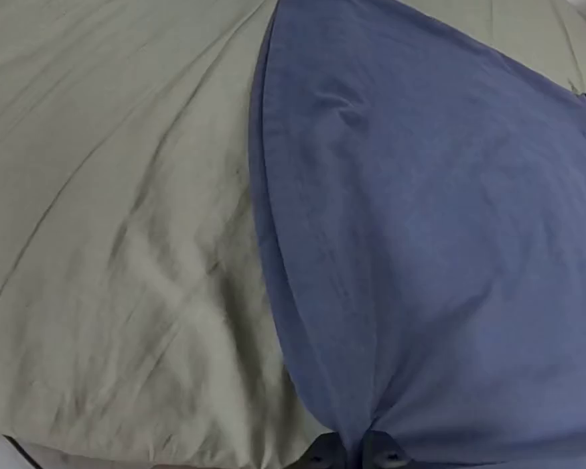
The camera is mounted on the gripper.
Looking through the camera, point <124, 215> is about 21 cm away.
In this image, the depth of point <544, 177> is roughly 32 cm.
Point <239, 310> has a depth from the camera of 21 cm.
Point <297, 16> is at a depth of 32 cm.
